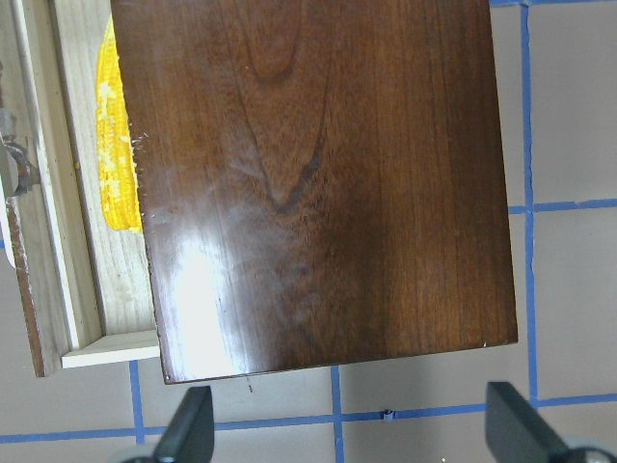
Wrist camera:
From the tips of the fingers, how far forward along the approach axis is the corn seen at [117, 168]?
Approximately 0.211 metres
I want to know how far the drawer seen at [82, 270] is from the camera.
Approximately 0.396 metres
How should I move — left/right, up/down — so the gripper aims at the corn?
Left 0.171 metres, then up 0.087 metres
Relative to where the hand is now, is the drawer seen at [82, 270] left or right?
Left
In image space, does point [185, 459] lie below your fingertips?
Yes
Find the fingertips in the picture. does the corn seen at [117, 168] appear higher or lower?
Higher
